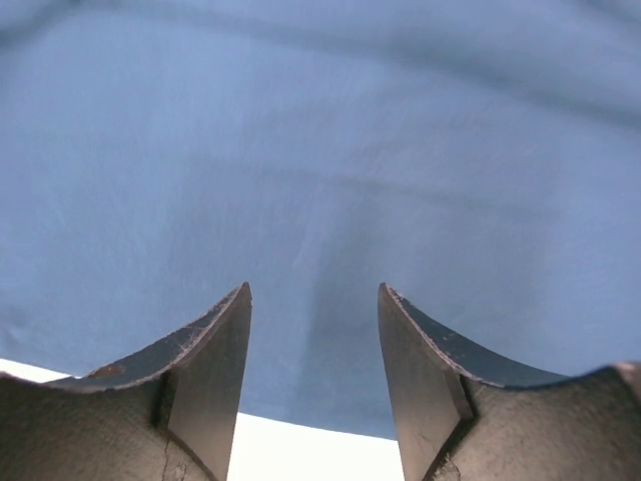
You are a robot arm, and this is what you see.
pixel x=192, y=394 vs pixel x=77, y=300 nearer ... Pixel x=192, y=394
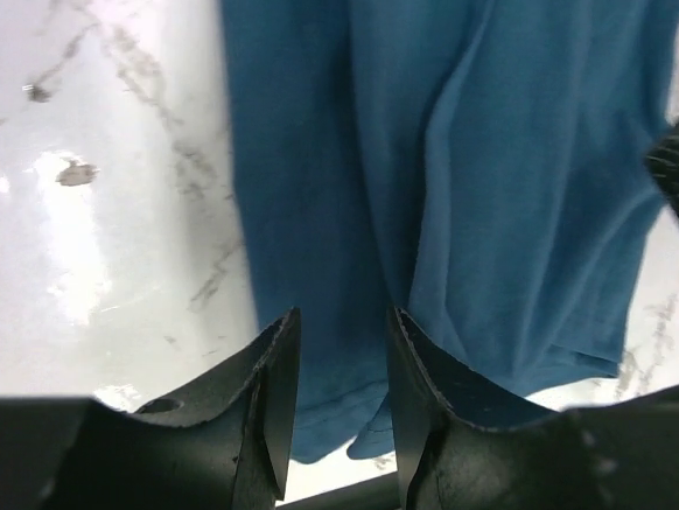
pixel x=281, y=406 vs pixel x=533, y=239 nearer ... Pixel x=281, y=406
